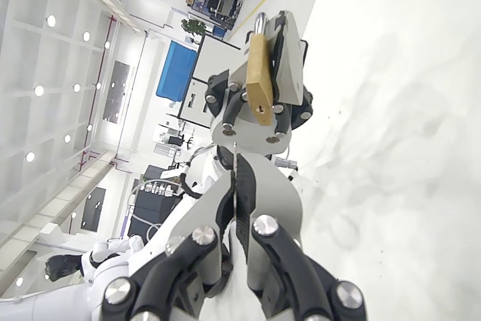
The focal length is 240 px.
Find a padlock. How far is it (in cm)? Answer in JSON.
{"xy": [261, 72], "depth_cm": 12.5}
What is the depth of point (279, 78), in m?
0.138
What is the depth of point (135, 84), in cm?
556.5
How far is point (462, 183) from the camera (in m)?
0.169
